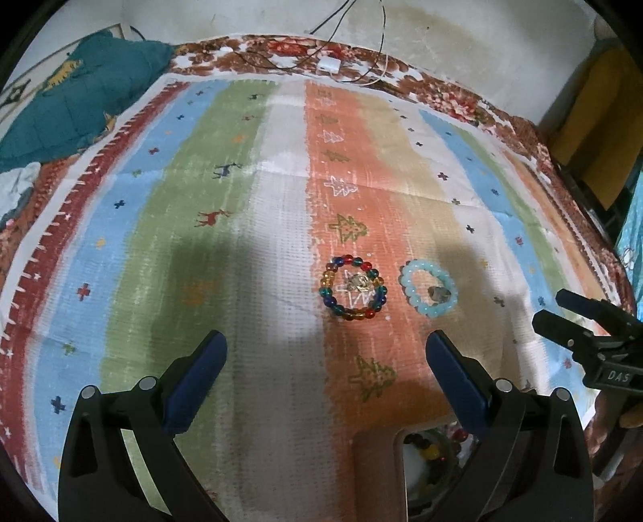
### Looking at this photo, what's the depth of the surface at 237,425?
13.6 cm

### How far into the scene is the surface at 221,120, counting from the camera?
33.4 cm

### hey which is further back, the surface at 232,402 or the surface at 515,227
the surface at 515,227

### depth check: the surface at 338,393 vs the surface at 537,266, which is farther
the surface at 537,266

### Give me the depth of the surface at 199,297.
18.3 cm

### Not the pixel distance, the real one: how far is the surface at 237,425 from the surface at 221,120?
41.9 cm

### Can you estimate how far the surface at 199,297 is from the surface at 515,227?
50.5 cm

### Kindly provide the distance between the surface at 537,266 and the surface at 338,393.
41.9 cm

